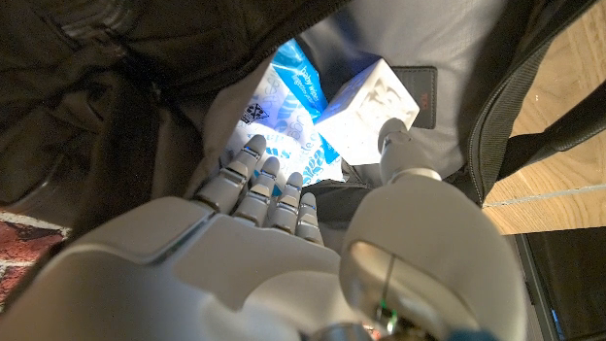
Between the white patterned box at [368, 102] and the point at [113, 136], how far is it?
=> Approximately 14.6 cm.
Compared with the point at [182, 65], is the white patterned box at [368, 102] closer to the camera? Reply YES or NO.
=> NO.
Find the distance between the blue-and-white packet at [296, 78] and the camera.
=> Approximately 16.9 cm.
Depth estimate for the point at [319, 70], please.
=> Approximately 18.3 cm.
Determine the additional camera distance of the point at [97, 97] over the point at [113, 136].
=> Approximately 3.0 cm.
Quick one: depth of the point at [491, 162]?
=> Approximately 17.4 cm.
